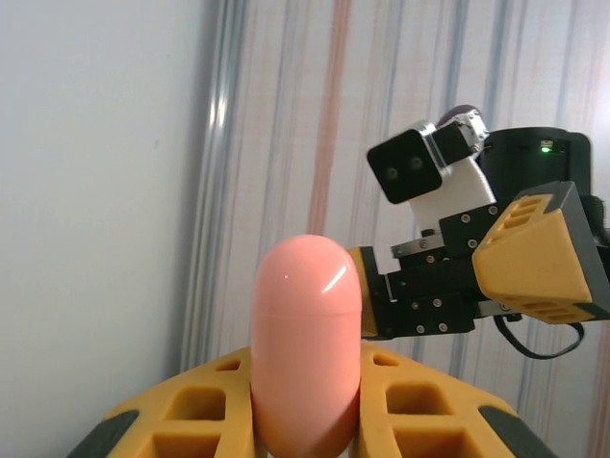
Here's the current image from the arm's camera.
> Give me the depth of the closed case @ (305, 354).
62 millimetres
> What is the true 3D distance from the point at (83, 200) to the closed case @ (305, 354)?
666 millimetres
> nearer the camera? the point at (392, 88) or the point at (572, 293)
The point at (572, 293)
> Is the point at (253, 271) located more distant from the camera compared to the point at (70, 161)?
Yes
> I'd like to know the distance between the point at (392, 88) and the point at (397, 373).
743 millimetres
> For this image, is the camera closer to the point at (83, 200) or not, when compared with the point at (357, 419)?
No
